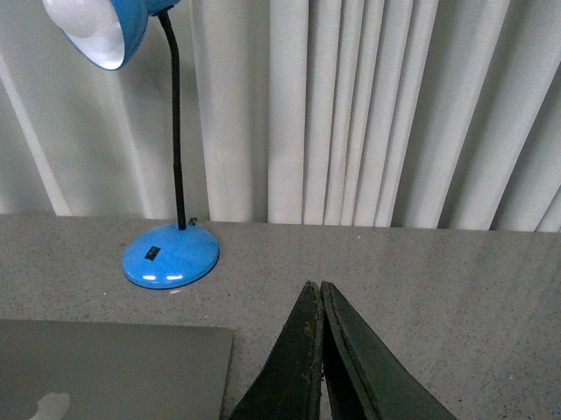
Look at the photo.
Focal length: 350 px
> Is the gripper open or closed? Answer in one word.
Closed
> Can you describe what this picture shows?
A blue desk lamp stands on a grey speckled surface in front of pale curtains, with a flat dark grey item at the lower left and a black gripper at the bottom.
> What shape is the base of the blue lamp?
Round, like a disc
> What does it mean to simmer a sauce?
Cook it gently just below boiling
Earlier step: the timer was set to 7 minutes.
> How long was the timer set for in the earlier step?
The timer was set for 7 minutes.
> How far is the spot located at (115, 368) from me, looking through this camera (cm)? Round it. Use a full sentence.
The distance from the camera to the spot located at (115, 368) is 35 cm.
